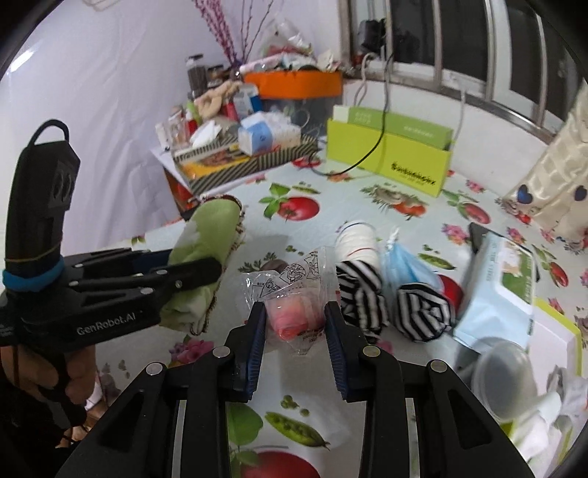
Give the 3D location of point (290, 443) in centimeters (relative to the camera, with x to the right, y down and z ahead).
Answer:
(-0.2, 15.2, 13.0)

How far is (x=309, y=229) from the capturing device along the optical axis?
0.31 meters

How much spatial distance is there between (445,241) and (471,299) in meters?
0.15

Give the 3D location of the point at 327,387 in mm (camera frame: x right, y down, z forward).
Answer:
(29, 116, 165)

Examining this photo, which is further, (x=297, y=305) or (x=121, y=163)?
(x=121, y=163)

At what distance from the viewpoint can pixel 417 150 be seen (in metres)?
0.34

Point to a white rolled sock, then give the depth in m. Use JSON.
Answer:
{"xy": [356, 243], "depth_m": 0.224}

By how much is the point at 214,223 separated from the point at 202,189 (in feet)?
0.96

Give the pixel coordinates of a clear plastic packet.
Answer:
[294,305]

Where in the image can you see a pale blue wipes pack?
(499, 291)

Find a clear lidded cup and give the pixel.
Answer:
(503, 375)

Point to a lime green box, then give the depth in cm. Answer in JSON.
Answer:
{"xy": [389, 158], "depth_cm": 39.3}

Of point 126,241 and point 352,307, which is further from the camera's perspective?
point 126,241

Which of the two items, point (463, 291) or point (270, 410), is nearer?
point (270, 410)

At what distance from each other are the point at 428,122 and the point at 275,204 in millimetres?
414

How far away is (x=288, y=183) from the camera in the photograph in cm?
41.3

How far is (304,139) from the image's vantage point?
0.55 m

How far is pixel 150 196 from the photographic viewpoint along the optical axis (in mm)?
935

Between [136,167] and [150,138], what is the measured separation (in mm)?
154

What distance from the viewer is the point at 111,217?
838 mm

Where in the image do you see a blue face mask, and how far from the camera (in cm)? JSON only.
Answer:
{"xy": [404, 265], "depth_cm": 22.1}

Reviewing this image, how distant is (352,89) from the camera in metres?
0.53

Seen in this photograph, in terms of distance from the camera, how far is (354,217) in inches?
12.85
